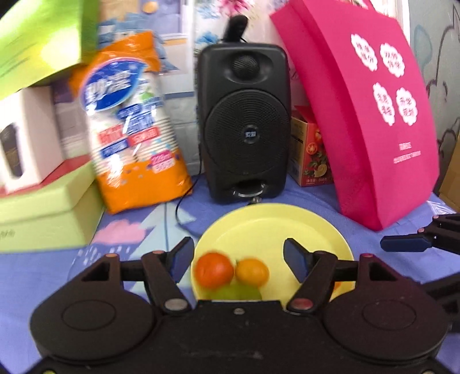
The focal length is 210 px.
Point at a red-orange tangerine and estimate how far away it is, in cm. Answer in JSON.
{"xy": [214, 269], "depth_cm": 20.0}
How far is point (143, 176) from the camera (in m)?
0.292
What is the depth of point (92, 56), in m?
0.212
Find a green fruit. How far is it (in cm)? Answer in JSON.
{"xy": [235, 292], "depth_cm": 18.0}
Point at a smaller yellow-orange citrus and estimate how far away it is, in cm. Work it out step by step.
Position in the image: (252, 272)
Opposite edges: (235, 266), (269, 277)
Apparent span = √((269 − 235)² + (277 − 266)²) = 36 px
Physical span ≈ 3.6 cm
Depth = focal length × physical span ÷ apparent span = 210 × 3.6 ÷ 36 = 21.0 cm
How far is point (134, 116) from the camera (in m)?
0.267
